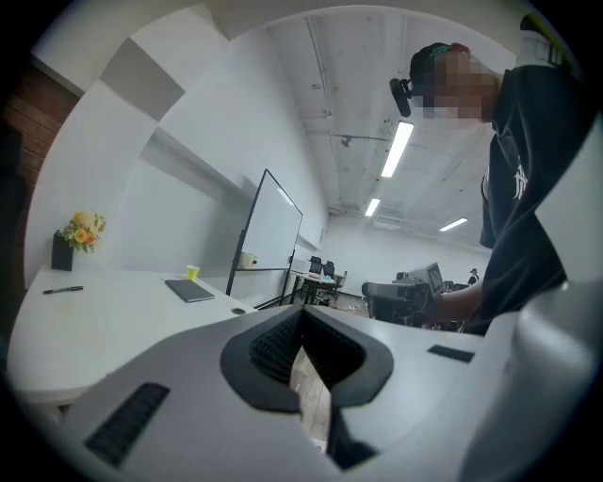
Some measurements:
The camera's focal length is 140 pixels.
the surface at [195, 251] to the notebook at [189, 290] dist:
1.8ft
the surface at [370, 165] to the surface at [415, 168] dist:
3.2ft
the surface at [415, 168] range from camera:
7.7ft
